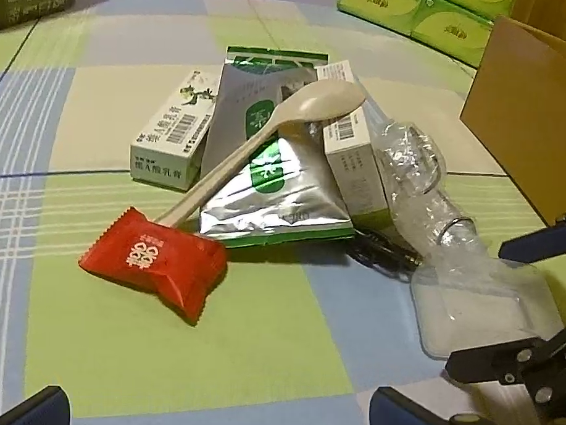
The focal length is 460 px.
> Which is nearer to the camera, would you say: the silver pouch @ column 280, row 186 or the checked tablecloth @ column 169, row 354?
checked tablecloth
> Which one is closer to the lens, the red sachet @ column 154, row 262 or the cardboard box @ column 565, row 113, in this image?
red sachet
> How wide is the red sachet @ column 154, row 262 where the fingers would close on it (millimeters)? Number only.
35
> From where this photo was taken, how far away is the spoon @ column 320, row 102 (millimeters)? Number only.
244
